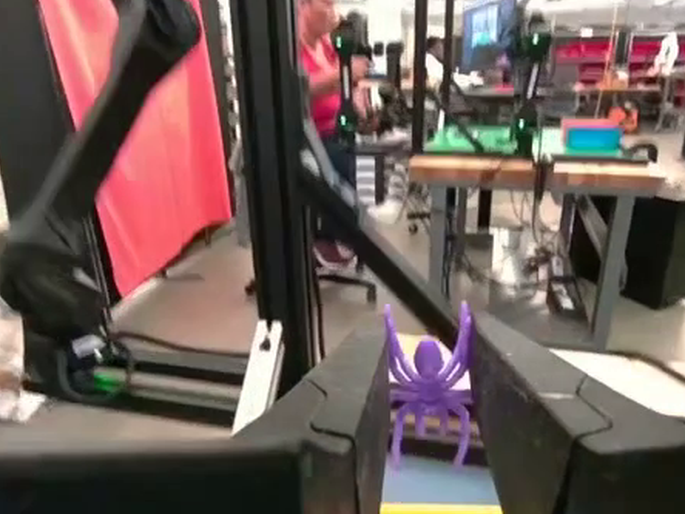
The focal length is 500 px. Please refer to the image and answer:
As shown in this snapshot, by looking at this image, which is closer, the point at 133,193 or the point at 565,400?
the point at 565,400

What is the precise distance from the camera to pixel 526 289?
214.0 centimetres

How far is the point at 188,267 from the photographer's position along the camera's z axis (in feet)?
9.804

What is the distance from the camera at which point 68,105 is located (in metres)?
1.848

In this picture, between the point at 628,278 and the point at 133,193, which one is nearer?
the point at 628,278

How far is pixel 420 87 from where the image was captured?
1.587 meters

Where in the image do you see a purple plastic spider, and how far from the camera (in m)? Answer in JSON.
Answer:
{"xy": [428, 388], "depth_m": 0.099}

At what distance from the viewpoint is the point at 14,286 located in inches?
17.80

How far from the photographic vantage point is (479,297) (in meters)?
2.146

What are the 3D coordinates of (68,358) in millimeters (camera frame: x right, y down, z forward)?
(-256, 96, 486)

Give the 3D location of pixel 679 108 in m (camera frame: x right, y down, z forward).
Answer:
(2.956, -1.298, 4.167)

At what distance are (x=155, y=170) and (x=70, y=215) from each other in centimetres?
240.0

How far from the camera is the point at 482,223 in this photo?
293.0 centimetres

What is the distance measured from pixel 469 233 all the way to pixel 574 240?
608mm

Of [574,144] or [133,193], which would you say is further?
[133,193]

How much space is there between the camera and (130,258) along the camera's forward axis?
8.378 ft

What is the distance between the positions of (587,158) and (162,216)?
215.5cm

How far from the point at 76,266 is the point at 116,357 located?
107 millimetres
